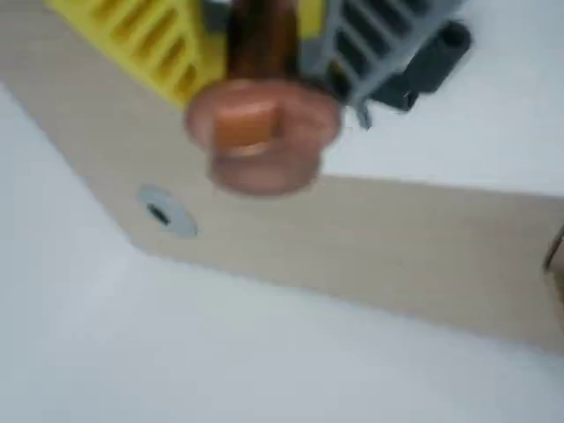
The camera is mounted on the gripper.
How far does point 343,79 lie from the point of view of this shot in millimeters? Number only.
80
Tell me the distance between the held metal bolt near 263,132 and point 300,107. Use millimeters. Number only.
9
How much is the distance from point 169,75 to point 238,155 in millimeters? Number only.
26
